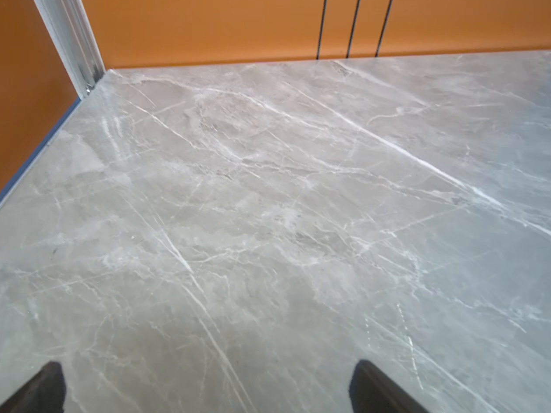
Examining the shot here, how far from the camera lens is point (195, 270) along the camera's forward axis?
19.3 centimetres

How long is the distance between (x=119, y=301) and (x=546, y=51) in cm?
47.7

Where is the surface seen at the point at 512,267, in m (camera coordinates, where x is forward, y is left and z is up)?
(0.208, -0.135, -0.034)

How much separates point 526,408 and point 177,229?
0.675ft

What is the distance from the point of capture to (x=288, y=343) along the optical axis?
16.8 cm

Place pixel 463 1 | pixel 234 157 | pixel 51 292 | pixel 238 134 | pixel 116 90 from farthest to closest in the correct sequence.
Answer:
pixel 463 1
pixel 116 90
pixel 238 134
pixel 234 157
pixel 51 292

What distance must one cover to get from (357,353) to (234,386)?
0.220ft

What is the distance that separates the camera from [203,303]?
0.587 ft

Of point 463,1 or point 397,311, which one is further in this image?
point 463,1

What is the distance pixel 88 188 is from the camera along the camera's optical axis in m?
0.238

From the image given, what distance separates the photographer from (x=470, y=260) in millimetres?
210

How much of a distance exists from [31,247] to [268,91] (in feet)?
0.899

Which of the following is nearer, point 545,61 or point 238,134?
point 238,134

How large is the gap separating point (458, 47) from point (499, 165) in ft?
0.752

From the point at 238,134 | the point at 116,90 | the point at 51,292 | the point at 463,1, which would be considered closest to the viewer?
the point at 51,292

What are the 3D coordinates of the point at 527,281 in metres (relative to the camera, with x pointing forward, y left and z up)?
(0.203, -0.139, -0.040)

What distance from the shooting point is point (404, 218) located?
0.229m

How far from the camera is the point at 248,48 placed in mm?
413

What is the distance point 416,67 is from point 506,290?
25.1cm

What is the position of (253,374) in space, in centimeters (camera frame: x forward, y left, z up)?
(15.6, 1.3, -8.4)

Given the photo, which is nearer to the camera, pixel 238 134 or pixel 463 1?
pixel 238 134

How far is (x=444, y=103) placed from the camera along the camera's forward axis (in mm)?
320

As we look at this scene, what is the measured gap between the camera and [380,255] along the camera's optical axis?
0.209 meters
